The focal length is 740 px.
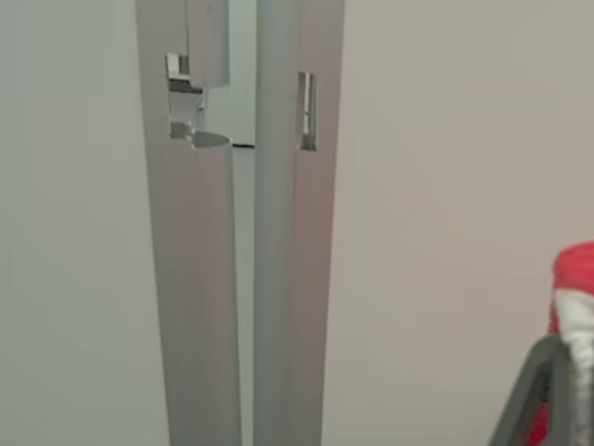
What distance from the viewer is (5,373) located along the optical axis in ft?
1.251

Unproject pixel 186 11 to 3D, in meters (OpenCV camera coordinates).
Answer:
(-0.040, -0.083, 0.332)

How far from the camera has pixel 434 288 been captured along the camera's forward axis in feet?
1.239

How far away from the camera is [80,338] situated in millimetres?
378

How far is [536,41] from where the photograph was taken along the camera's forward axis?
0.335 m

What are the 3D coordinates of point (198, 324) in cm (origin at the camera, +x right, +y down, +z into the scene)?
(-4.5, 4.9, 37.9)

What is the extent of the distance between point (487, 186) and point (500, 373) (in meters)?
0.112

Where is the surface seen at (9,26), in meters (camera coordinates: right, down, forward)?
(-0.101, -0.072, 0.331)

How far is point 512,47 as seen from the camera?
33.6 centimetres

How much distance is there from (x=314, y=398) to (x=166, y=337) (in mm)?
78

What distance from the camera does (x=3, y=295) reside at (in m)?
0.369

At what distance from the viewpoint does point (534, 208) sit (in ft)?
1.192

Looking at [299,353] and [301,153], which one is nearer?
[301,153]

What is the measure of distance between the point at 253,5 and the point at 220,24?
0.015 metres

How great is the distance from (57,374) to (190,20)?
173 millimetres

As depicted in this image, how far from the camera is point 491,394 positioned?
0.403 meters

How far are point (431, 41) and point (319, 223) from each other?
0.324 feet

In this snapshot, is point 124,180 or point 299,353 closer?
point 124,180

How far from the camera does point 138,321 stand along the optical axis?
1.236ft

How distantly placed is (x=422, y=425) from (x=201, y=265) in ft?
0.483
